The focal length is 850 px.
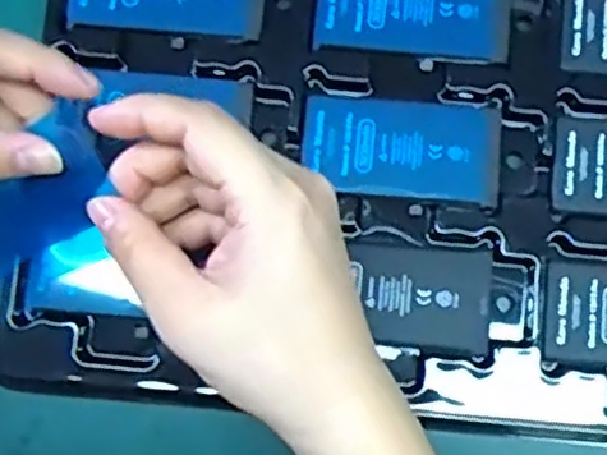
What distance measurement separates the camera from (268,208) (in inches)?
10.81

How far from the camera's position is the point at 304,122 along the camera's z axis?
1.202 ft

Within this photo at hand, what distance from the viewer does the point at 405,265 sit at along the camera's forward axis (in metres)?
0.358

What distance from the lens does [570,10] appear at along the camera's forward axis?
369 millimetres

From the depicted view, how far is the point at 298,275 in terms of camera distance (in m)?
0.277

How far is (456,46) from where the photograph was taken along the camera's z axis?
1.217 ft

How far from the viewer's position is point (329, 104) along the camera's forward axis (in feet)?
1.211

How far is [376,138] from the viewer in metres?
0.366

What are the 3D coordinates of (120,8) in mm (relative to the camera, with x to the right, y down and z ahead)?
(-80, -96, 378)

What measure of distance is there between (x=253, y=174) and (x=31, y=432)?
168 mm

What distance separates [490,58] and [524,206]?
67 millimetres

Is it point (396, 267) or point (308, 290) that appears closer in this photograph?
point (308, 290)

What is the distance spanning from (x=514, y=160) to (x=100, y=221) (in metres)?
0.177

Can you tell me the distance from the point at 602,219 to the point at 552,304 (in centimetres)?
4.3

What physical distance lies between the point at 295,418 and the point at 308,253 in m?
0.056

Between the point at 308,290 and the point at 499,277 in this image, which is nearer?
the point at 308,290

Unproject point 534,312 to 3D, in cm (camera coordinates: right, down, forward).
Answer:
(9.6, 3.5, 35.2)

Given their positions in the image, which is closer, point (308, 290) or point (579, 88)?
point (308, 290)

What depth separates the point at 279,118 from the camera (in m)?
0.369

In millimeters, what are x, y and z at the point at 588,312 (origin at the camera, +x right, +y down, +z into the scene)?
(119, 35, 352)

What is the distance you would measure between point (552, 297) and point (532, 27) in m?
0.118
